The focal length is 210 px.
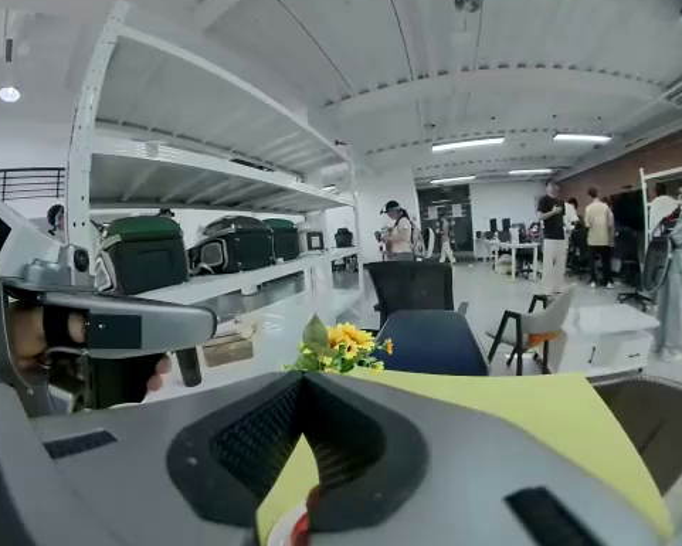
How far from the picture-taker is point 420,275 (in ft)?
3.717

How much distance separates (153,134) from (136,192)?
0.450 m

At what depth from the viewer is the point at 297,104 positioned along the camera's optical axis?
6.515ft

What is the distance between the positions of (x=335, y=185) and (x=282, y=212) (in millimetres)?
4007

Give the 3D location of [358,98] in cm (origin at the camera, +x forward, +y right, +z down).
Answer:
(227.9, 29.0, -218.2)

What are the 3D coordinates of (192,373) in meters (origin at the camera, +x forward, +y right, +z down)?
(0.584, -0.495, 0.353)

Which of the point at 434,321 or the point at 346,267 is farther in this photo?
the point at 346,267

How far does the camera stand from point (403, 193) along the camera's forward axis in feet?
17.675

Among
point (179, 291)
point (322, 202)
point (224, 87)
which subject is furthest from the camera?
point (322, 202)

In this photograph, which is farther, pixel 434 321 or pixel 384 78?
pixel 384 78

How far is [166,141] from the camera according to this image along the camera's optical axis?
845 millimetres

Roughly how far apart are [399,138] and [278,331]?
13.452ft

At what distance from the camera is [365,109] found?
7.622 ft

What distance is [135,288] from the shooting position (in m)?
0.456

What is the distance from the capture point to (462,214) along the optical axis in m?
5.505

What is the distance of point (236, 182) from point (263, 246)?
1.009 feet

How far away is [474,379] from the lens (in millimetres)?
486

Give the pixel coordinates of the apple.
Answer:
(298, 532)
